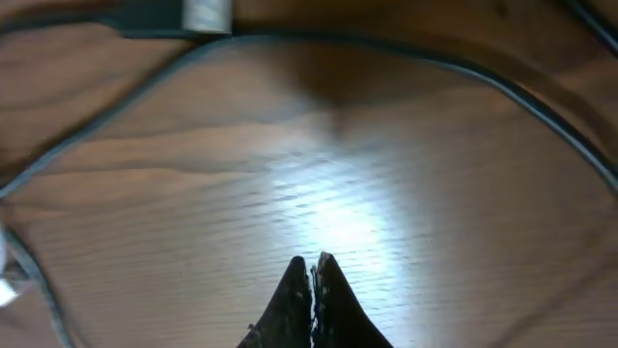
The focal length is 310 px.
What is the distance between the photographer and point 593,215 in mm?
124

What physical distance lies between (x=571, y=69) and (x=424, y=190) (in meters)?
0.063

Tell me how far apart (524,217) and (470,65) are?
6.9 centimetres

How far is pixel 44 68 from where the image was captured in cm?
12.7

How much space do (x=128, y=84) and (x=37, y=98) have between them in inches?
1.78

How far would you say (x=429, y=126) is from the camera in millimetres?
117

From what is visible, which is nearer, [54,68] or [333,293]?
[333,293]

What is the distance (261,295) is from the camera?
16.8 cm

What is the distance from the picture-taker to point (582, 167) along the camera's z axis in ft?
0.381

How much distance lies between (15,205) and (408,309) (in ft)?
0.693

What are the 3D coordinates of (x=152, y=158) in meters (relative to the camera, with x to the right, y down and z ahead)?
(-0.069, -0.006, 0.139)

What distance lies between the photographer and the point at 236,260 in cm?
15.9

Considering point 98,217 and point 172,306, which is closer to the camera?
point 98,217

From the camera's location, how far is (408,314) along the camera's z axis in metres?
0.160

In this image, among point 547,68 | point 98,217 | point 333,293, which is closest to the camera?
point 333,293

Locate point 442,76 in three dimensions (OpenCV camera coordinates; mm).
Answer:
(48, -33, 109)

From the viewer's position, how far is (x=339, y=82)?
0.376 ft
